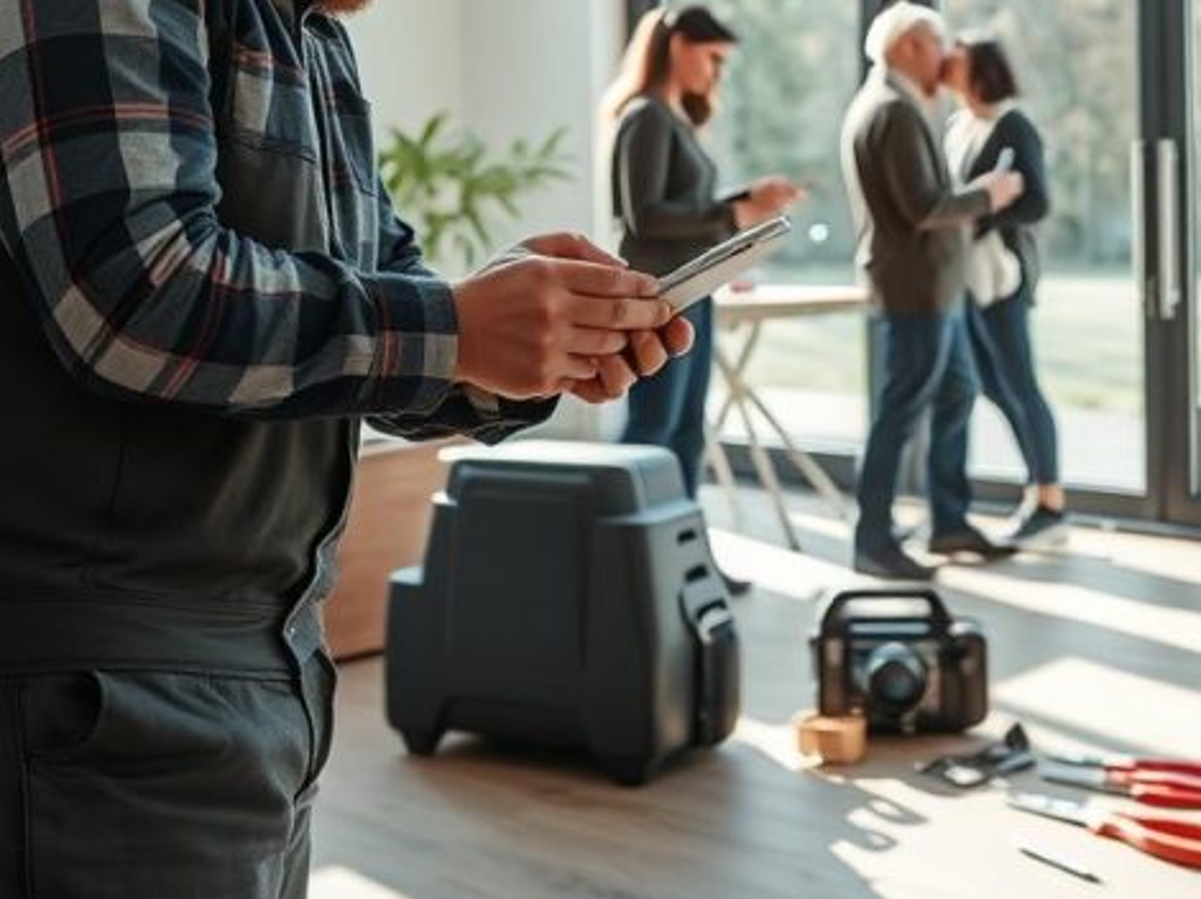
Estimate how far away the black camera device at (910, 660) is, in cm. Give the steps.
Endpoints: (811, 660), (990, 660)
Actual size ~ 33.5 cm
Size in the image = 990 - 811 = 179 px
Focal length ~ 2000 px
Distance from the camera = focal length * actual size / size in the image = 2000 * 33.5 / 179 = 374.3 cm
